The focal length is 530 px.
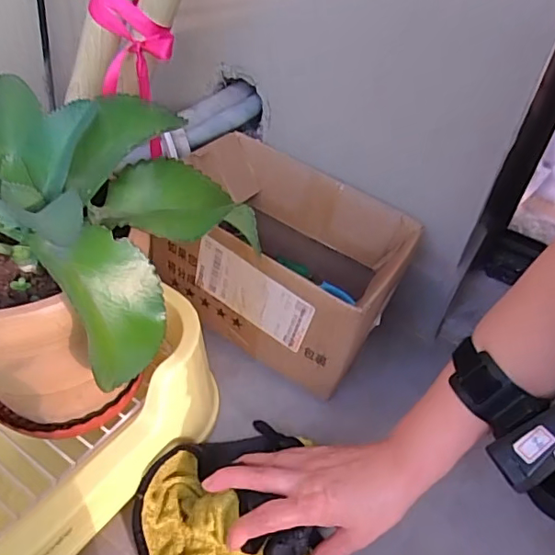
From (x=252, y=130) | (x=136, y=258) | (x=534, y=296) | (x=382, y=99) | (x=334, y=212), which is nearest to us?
(x=136, y=258)

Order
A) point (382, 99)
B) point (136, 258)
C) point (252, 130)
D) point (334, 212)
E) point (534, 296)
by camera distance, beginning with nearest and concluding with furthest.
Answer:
point (136, 258) < point (534, 296) < point (382, 99) < point (334, 212) < point (252, 130)

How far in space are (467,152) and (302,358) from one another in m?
0.246

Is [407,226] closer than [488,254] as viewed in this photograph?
Yes

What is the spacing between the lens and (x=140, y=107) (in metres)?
0.377

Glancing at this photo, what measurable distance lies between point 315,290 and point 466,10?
25.0cm

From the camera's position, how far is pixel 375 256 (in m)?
0.558

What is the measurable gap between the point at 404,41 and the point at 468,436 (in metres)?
0.326

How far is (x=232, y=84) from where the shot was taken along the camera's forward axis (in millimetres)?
598

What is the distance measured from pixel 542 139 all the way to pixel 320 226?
26.4cm

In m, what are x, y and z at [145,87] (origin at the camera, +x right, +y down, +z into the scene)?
(-0.125, -0.181, 0.514)

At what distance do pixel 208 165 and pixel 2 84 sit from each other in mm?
210

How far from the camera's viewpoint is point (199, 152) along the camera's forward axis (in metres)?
0.538

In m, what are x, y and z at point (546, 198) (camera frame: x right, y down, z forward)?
(0.384, -0.110, 0.749)

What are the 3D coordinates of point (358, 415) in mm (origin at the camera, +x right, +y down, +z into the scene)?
(86, 146, 543)

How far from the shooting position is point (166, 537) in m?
0.426

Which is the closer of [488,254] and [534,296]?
[534,296]

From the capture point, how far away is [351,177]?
0.543 metres

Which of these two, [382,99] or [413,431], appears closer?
[413,431]

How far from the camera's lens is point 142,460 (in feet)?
1.414

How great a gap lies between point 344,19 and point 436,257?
243 millimetres

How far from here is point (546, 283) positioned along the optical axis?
35.8 centimetres

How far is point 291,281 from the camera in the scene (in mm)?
458
